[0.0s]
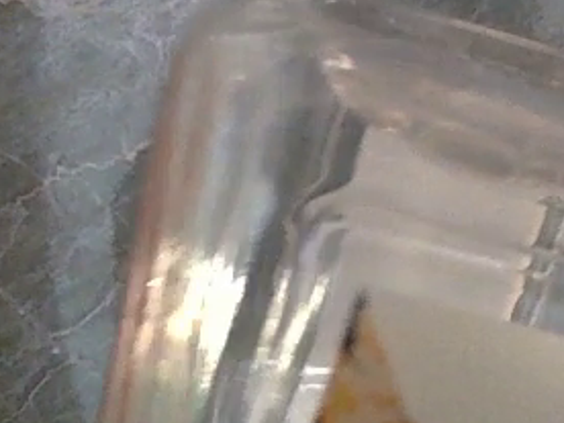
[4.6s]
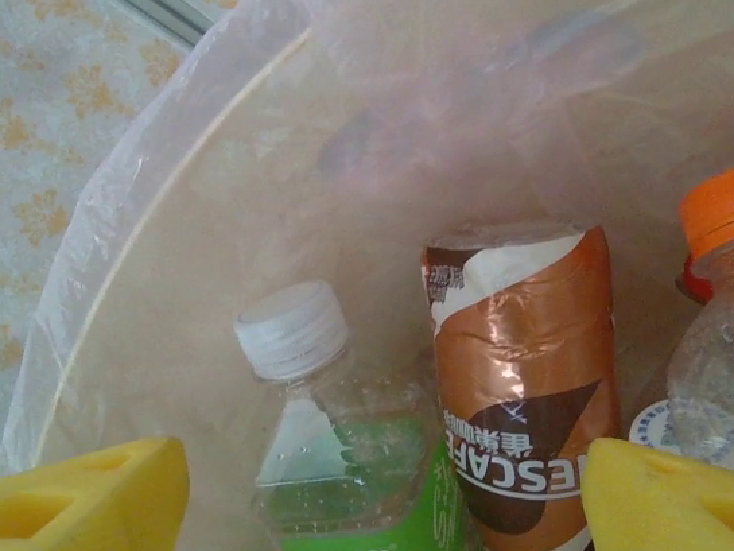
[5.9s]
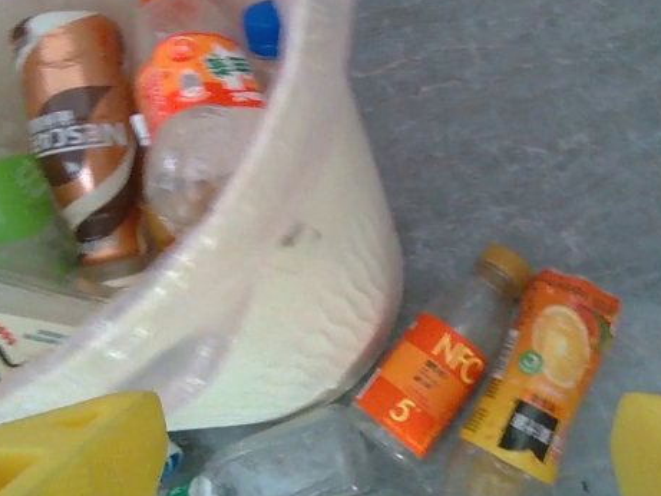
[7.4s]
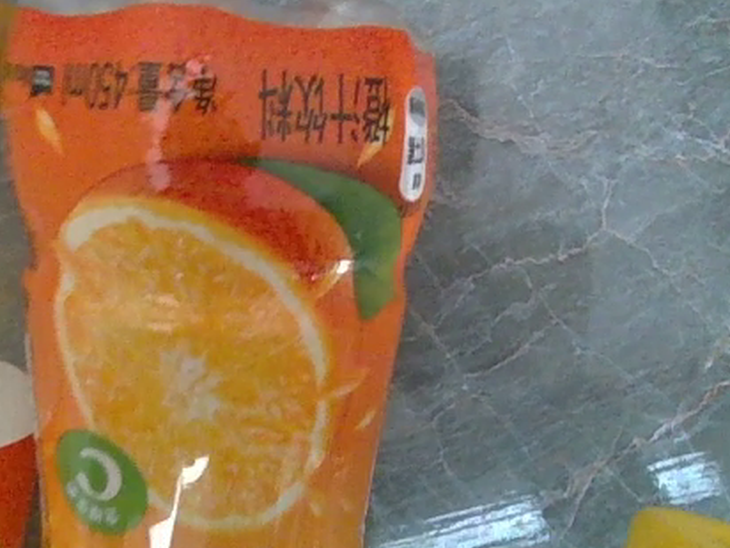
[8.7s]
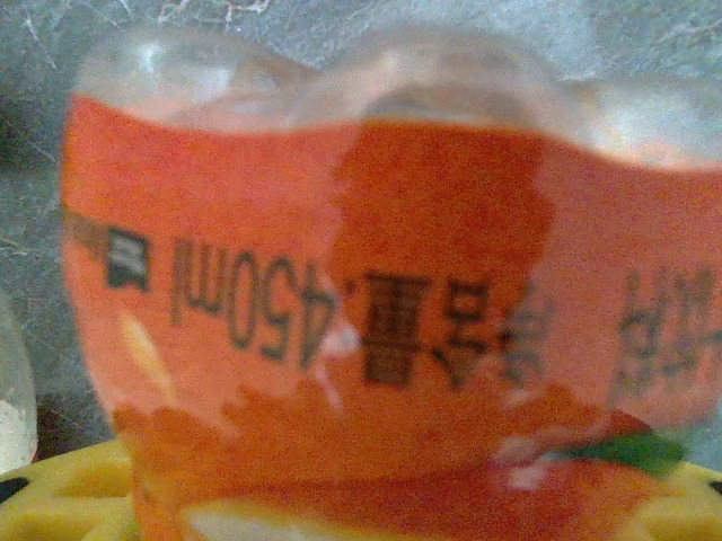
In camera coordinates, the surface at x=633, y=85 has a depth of 7 cm.
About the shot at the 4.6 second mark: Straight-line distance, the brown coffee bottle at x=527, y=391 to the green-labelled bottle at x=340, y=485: 6 cm.
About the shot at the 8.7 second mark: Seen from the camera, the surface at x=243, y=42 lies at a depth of 8 cm.
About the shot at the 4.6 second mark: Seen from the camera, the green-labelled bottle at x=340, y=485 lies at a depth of 16 cm.
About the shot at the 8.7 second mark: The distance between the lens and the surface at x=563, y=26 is 7 cm.
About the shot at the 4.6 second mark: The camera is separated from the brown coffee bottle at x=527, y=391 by 15 cm.
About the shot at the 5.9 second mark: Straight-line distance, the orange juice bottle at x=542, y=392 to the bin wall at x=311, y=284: 18 cm.
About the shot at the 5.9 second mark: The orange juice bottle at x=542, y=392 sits 34 cm from the camera.
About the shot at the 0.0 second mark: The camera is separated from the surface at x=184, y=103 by 11 cm.
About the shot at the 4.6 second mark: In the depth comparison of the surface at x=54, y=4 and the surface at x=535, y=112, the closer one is the surface at x=535, y=112.
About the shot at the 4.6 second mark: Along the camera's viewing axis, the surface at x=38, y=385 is 14 cm out.
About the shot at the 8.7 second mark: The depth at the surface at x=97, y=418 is 11 cm.
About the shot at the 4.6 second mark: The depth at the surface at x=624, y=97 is 12 cm.
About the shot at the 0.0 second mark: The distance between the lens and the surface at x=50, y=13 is 11 cm.
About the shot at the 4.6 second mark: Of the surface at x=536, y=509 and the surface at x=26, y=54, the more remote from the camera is the surface at x=26, y=54.
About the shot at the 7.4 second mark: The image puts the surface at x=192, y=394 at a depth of 9 cm.
